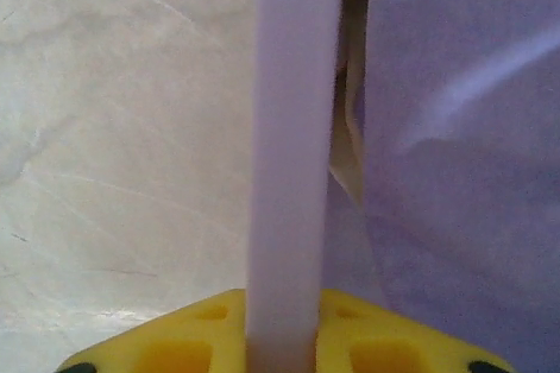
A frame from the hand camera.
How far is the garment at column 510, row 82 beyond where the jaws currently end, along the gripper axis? 6.1 centimetres along the approach axis.
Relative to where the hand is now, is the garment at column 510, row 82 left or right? My answer: right.
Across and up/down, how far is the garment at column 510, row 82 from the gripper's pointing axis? Go 6.8 centimetres right and 2.7 centimetres up.
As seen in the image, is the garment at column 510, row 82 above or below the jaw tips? The garment at column 510, row 82 appears above the jaw tips in the image.
